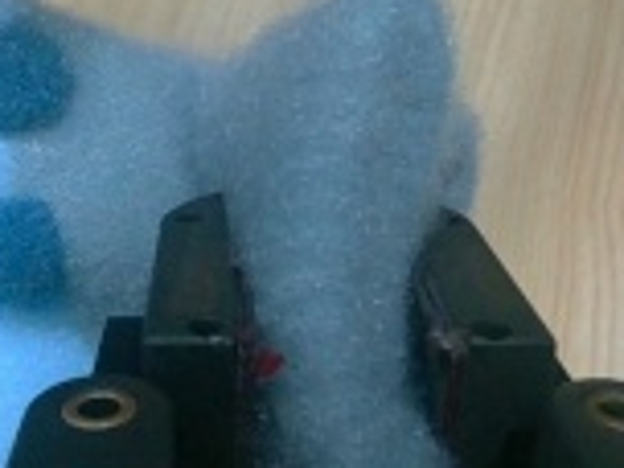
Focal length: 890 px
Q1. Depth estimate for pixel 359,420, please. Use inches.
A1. 3.3 inches.

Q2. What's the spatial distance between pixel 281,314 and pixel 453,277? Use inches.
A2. 0.7 inches.

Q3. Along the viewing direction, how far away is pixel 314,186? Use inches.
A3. 3.6 inches.

